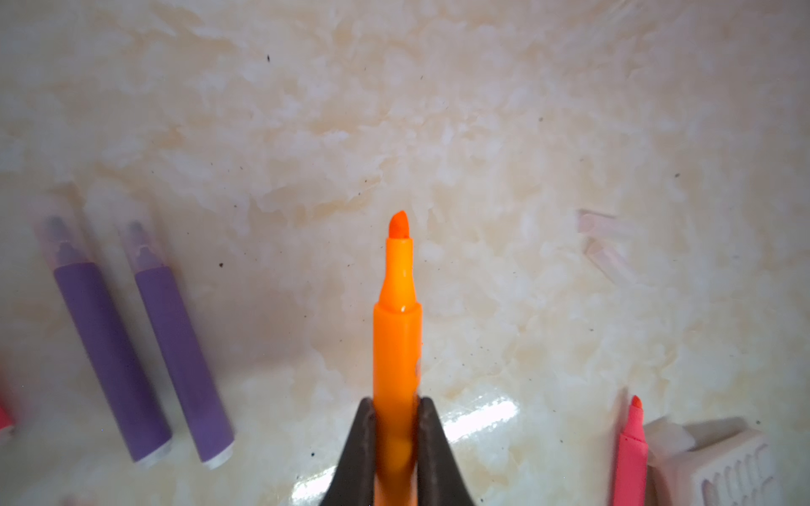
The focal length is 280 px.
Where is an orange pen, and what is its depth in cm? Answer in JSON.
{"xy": [398, 310], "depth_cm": 8.1}
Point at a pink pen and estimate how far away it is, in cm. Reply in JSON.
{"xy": [631, 456], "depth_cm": 19.1}
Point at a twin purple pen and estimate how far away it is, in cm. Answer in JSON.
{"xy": [144, 429], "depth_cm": 13.6}
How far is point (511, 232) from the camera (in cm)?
20.4
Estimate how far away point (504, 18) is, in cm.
22.5
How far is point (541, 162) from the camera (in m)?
0.22
